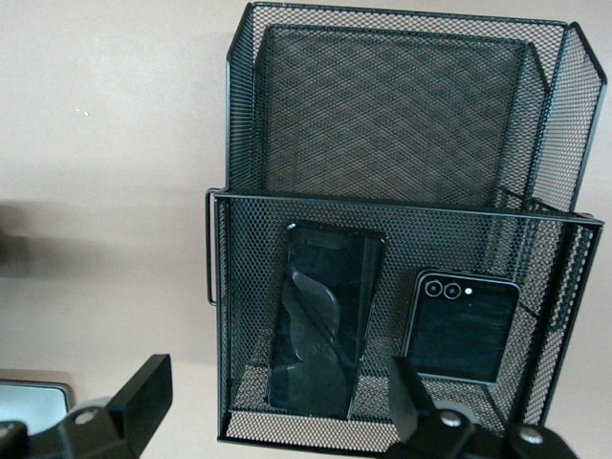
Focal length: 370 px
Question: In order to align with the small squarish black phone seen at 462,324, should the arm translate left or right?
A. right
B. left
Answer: A

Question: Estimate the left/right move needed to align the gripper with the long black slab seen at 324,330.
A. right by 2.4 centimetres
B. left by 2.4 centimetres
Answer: A

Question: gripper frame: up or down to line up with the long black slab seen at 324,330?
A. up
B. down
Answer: B

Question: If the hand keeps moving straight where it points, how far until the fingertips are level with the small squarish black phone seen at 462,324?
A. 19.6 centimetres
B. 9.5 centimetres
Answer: B

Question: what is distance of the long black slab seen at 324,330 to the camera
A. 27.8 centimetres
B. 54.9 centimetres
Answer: A

